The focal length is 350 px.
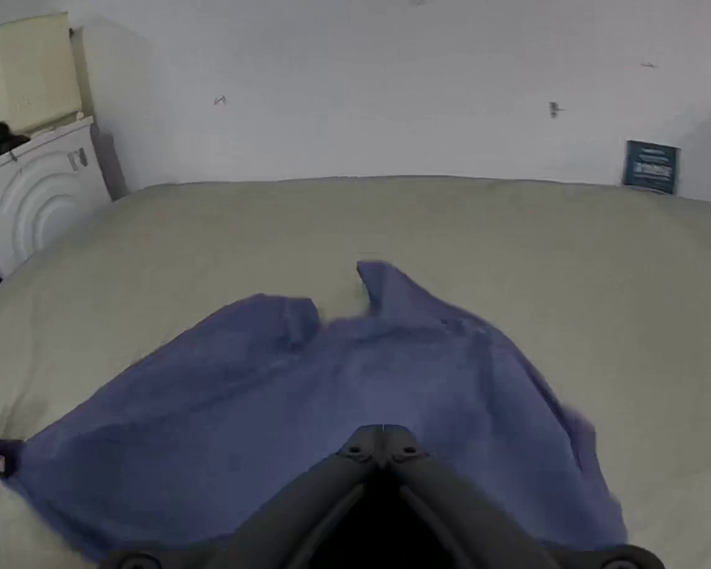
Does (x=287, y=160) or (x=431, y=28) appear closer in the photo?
(x=431, y=28)

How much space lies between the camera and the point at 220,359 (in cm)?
36.2

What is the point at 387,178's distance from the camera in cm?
88.0

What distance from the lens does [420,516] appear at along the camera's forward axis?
69 mm

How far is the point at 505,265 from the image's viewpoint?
47.1 cm

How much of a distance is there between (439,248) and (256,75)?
80.0cm

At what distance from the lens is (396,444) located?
0.096 meters

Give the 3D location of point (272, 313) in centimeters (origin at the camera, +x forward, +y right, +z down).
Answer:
(41.4, -9.9, 3.5)

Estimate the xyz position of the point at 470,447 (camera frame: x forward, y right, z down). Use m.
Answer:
(0.238, 0.084, 0.124)

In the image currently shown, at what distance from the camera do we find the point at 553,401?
268 millimetres

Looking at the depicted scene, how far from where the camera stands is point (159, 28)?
87.2 centimetres

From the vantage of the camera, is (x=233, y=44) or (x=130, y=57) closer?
(x=233, y=44)

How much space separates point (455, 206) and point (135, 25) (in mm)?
1291

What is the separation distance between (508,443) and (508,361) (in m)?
0.086

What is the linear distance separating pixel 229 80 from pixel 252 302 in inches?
33.97

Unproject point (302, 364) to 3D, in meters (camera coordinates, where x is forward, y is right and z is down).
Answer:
(0.345, -0.054, 0.080)

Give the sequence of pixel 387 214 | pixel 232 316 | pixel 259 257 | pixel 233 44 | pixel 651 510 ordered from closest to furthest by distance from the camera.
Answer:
pixel 651 510 < pixel 232 316 < pixel 259 257 < pixel 387 214 < pixel 233 44

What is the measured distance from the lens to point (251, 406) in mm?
304

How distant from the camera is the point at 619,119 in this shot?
0.672 meters

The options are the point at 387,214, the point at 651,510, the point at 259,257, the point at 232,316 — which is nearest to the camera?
the point at 651,510

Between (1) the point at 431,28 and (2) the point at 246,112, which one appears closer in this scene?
(1) the point at 431,28

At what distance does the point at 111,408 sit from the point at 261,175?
0.927m

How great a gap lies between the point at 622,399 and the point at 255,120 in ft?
3.631
